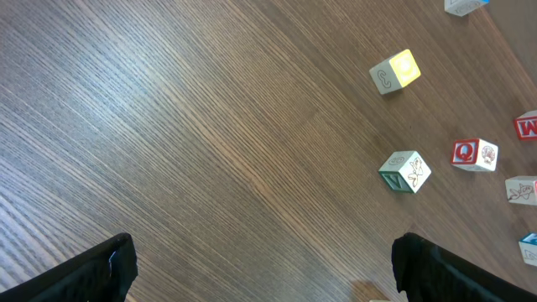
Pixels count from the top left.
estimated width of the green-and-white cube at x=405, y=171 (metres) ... 0.040
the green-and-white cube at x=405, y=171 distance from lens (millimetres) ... 258
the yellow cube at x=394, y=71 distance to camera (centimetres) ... 26.1
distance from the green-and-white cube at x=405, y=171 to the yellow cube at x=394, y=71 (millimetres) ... 97
